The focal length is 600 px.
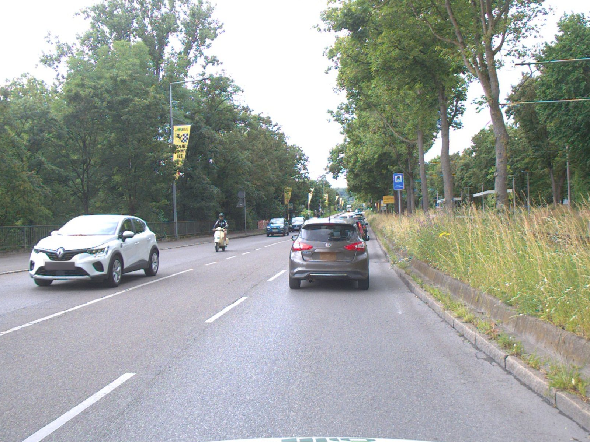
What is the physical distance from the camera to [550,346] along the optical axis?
6076 mm

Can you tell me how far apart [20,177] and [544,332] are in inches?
1081

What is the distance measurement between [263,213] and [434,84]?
57.6 meters

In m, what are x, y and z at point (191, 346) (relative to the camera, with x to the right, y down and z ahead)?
(-1.24, 1.43, 7.13)

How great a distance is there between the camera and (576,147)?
39.5 m

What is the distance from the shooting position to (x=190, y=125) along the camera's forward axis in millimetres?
41040

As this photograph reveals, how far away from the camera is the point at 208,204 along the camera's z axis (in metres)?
47.0

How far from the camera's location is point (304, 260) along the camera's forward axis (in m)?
12.4

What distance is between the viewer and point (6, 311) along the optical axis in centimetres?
962

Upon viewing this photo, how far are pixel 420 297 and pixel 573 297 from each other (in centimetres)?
583

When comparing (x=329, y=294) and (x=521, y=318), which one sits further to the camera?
(x=329, y=294)

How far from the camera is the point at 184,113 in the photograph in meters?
51.4

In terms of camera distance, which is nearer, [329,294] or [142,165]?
[329,294]

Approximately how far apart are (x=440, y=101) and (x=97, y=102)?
21.4m

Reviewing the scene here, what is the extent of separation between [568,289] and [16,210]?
26985 mm

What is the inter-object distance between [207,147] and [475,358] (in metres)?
42.4

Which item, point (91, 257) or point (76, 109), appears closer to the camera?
point (91, 257)

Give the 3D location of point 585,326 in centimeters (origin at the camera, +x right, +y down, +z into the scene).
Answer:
(277, 97, 569)

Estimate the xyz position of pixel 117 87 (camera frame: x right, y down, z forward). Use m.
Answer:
(-11.15, -7.98, 37.40)

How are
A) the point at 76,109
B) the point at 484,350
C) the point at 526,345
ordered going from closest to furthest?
the point at 526,345 → the point at 484,350 → the point at 76,109

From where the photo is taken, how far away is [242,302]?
10.8 metres

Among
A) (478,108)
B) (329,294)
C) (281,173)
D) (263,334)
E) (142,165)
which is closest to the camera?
(263,334)

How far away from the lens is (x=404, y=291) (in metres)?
12.5
